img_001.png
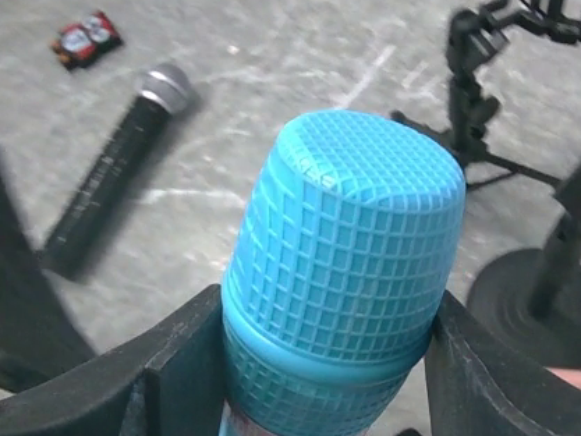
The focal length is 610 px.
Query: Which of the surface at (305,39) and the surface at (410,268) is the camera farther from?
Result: The surface at (305,39) is further.
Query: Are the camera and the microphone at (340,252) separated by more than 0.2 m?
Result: No
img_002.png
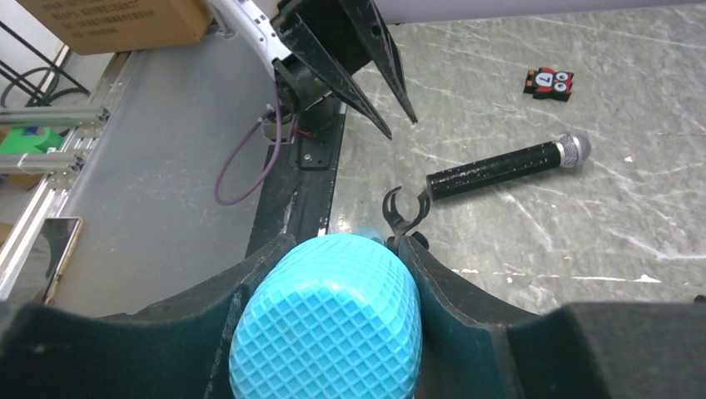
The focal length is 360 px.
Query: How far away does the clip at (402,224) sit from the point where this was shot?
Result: That's 0.526 m.
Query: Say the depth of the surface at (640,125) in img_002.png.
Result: 0.541 m.
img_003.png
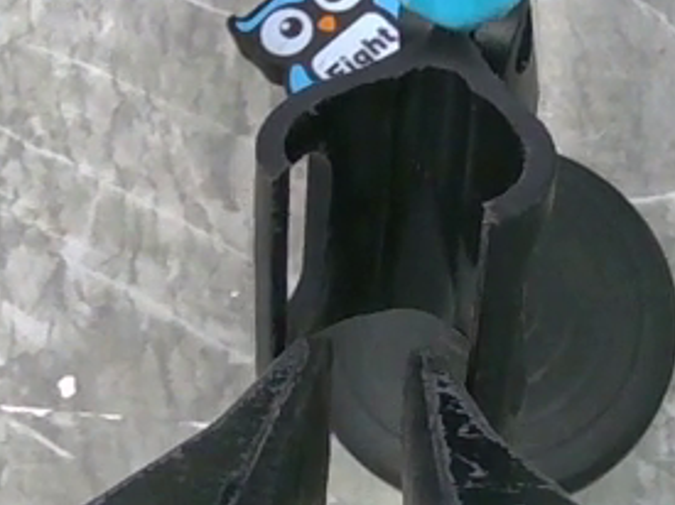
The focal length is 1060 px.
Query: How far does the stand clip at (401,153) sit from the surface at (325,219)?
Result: About 0.014 m.
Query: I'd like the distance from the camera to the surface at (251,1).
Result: Around 0.381 m.
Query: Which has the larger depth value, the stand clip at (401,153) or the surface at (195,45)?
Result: The surface at (195,45), it's more distant.
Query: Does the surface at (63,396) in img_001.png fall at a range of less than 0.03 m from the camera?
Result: No
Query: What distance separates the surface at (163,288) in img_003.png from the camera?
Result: Maybe 0.351 m.
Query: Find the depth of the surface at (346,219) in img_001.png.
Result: Roughly 0.102 m from the viewpoint.
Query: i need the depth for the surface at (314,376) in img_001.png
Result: Depth: 0.116 m.
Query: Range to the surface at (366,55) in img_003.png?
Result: Maybe 0.346 m.
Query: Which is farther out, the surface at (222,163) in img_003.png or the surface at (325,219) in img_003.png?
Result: That's the surface at (222,163) in img_003.png.
